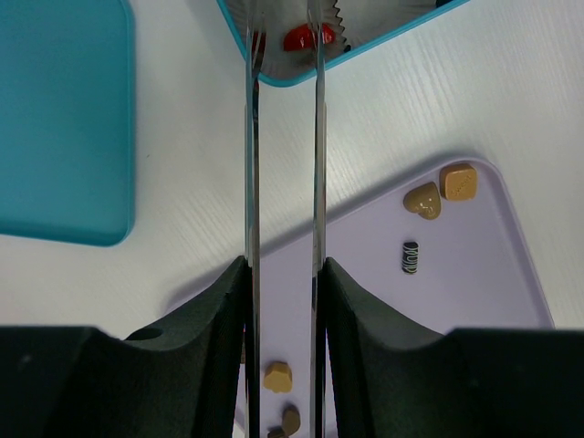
- would 6 cm of forward travel leave the gripper short of the tan chocolate at x=459, y=178
- yes
- distance from camera to the lilac tray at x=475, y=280?
- It's about 30.8 cm away.
- In which lateral direction, left or right, does the lilac tray sit relative to the gripper?
- Confirmed: right.
